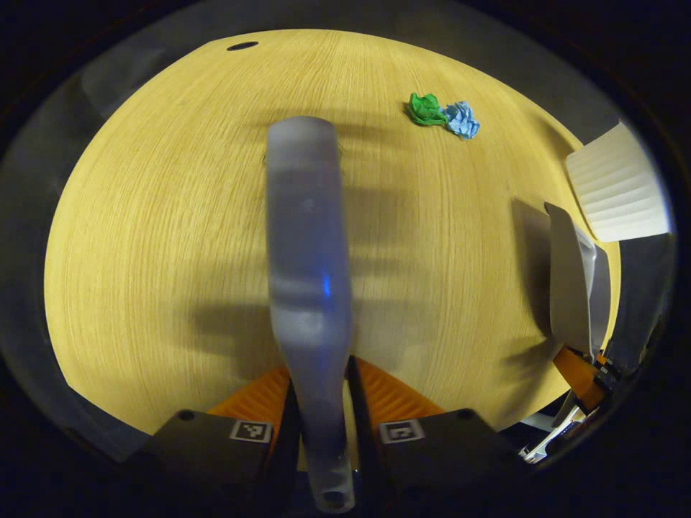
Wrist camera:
How far is the bench at x=155, y=251 from me, looking through this camera?

~12.4 cm

Please tell me the depth of pixel x=272, y=98 as seen from the camera.

~14.8 cm

From where this photo was taken, how far away is the blue wad at x=463, y=119?

~15.8 cm

